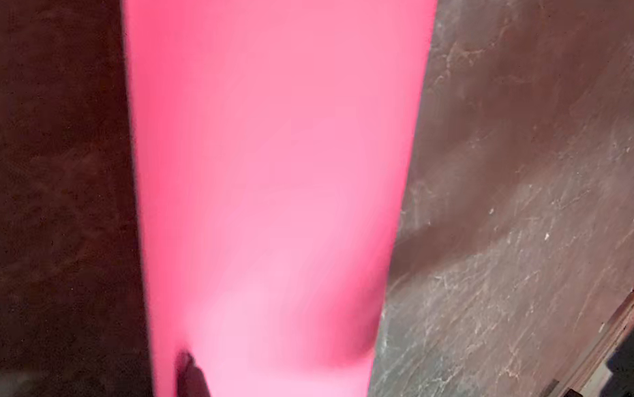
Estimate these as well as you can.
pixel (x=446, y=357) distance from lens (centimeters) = 23.7
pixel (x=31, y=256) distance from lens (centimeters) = 6.3
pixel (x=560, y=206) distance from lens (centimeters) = 29.9
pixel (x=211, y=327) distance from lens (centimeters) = 9.8
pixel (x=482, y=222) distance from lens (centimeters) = 21.3
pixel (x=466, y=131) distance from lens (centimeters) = 17.1
